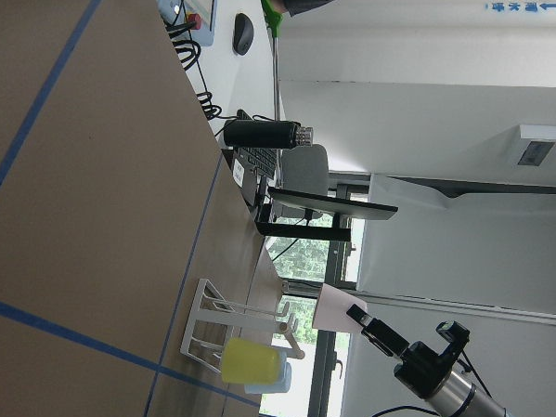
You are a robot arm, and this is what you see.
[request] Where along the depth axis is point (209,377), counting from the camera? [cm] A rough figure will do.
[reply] Somewhere near 86 cm.
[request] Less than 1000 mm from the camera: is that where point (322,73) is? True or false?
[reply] false
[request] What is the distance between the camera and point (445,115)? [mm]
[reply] 2447 mm.
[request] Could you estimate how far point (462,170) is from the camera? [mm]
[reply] The depth is 2908 mm.
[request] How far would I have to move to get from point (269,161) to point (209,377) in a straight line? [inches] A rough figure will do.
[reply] The distance is about 32 in.
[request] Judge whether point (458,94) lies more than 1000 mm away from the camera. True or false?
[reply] true
